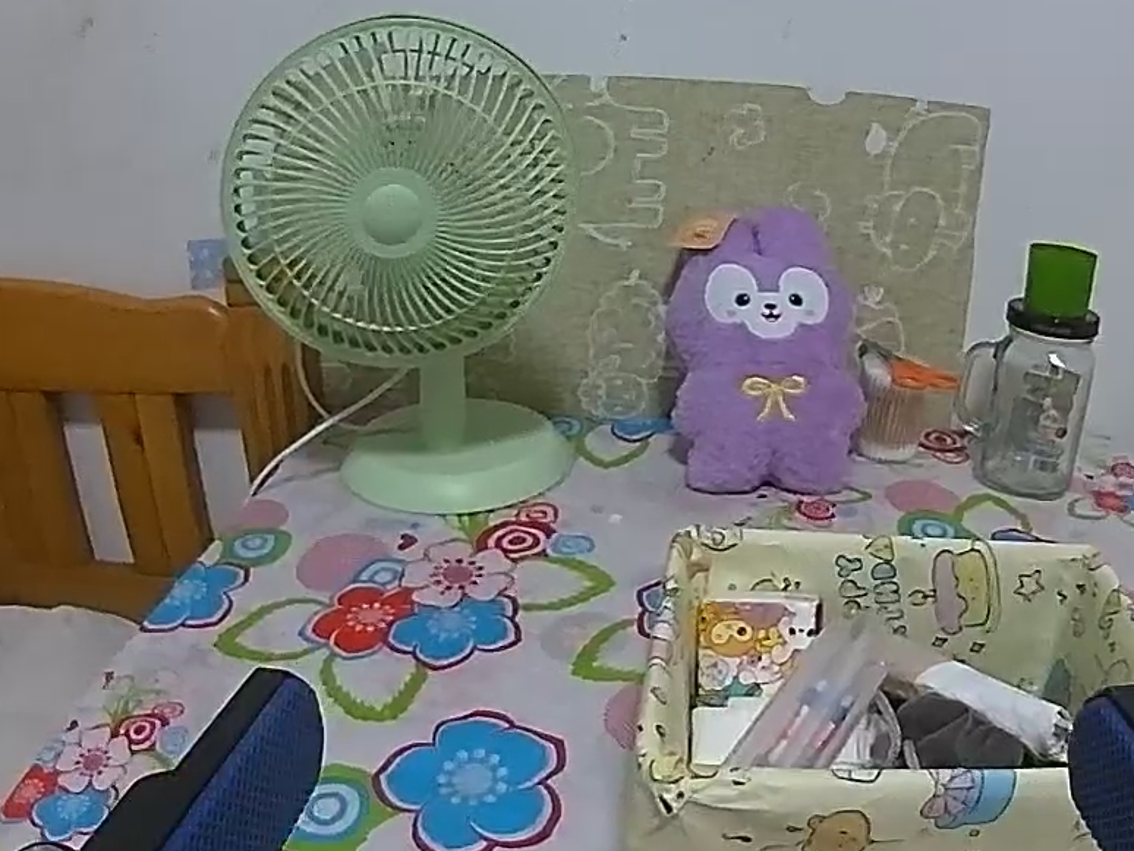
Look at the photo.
If the green desk fan and the green lid are sorted by x with reverse=True, which ends up last, the green desk fan or the green lid? -> The green desk fan
Laying a cloth over one half of the frame, right or left, which half leaves the purple plush toy uncovered? -> Left
If the purple plush toy were pushed directly toward the centre of the photo, which way would it move in the image, right or left? -> Left
If the hand sits mid-frame, which side of it, right or left, has more room to spare because of the green lid? -> Left
Of the right or left border of the picture, which does the pale yellow fabric box near <879, 744> sit away from? -> Left
